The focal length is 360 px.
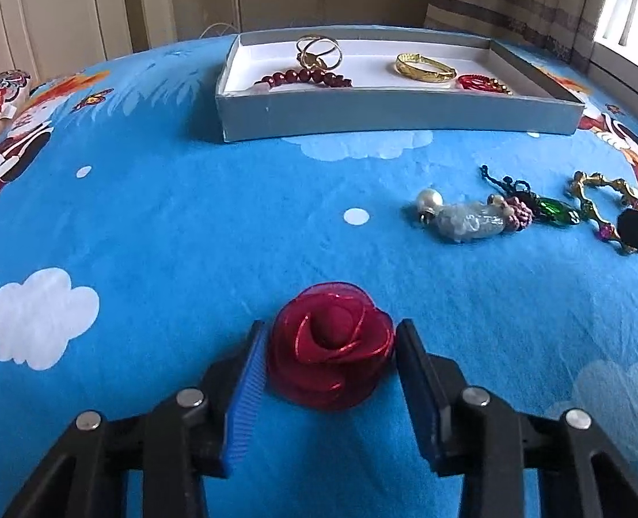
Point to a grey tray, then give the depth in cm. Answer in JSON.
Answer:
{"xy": [392, 118], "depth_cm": 21.7}

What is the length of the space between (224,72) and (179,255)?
14.6 centimetres

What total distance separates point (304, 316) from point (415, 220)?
88 mm

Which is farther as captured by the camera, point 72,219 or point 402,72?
point 402,72

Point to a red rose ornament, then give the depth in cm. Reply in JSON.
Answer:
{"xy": [329, 343], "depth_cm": 10.9}

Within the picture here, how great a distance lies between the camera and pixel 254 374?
0.09 meters

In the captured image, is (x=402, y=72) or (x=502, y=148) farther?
(x=402, y=72)

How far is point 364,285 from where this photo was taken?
0.486ft

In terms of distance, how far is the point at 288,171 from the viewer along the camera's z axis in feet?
0.65

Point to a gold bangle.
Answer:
(424, 68)

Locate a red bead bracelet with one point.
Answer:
[303,79]

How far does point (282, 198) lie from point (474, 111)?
0.15 metres

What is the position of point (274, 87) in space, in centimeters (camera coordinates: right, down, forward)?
(-3.8, -14.1, 26.8)

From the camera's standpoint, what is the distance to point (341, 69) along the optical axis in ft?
0.97

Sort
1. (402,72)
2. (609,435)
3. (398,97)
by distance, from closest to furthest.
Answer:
(609,435) → (398,97) → (402,72)

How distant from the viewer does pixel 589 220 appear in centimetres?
17.4

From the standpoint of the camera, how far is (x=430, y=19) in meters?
0.62

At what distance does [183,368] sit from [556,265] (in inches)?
7.04

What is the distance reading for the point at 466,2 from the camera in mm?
529

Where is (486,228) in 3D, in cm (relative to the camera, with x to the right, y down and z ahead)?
(8.0, -1.4, 15.7)

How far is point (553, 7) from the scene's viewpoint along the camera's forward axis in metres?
0.41
